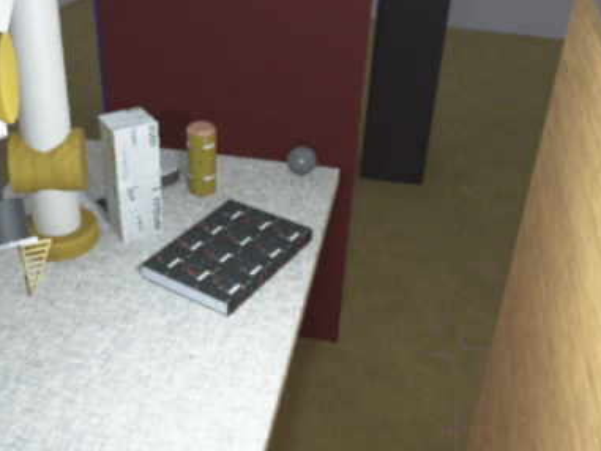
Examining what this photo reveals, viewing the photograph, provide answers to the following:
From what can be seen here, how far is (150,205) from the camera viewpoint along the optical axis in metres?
1.259

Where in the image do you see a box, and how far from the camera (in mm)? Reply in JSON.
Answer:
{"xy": [131, 174], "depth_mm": 1207}

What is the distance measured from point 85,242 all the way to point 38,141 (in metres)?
0.193

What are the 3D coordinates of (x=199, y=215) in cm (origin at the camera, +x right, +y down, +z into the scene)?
(-18.3, -1.8, 135.5)

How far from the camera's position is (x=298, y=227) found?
1.292 meters

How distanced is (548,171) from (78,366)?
2.724ft

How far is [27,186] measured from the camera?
1146 mm

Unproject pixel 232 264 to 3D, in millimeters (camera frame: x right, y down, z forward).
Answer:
(-109, 61, 1193)

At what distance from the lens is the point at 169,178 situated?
1422mm

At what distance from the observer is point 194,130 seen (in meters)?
1.344

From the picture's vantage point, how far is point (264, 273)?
3.884 feet

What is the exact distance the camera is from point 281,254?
122.3cm

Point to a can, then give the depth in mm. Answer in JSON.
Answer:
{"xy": [201, 158], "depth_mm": 1361}

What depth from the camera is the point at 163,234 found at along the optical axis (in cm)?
129.8

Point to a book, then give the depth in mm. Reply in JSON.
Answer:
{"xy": [226, 256], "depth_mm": 1210}
